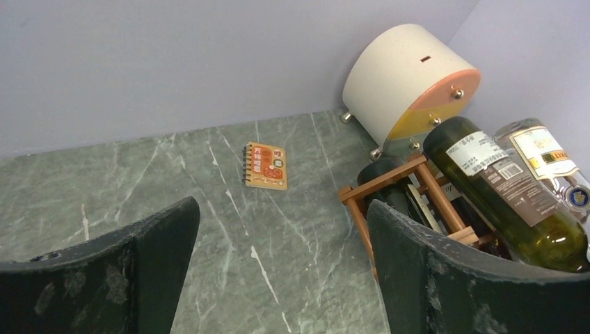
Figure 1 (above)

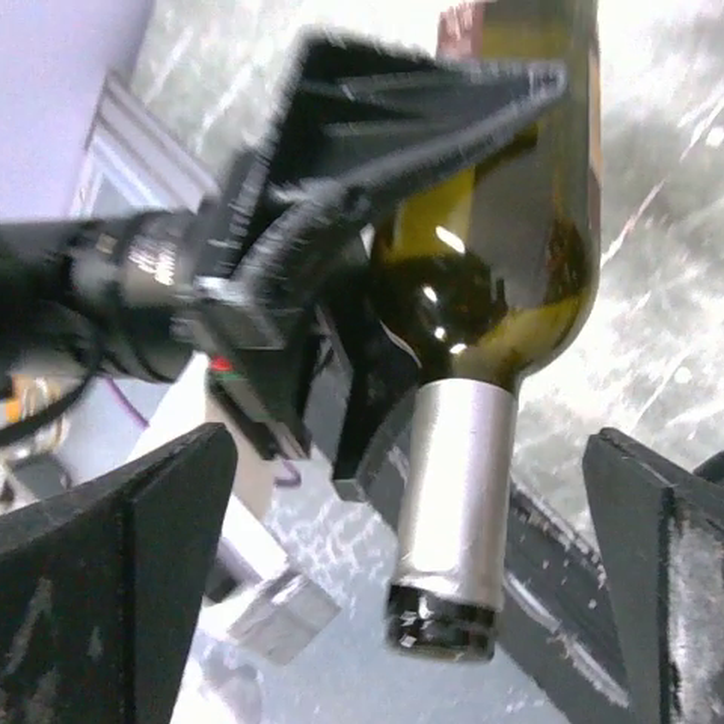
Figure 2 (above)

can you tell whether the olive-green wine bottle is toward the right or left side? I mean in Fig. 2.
right
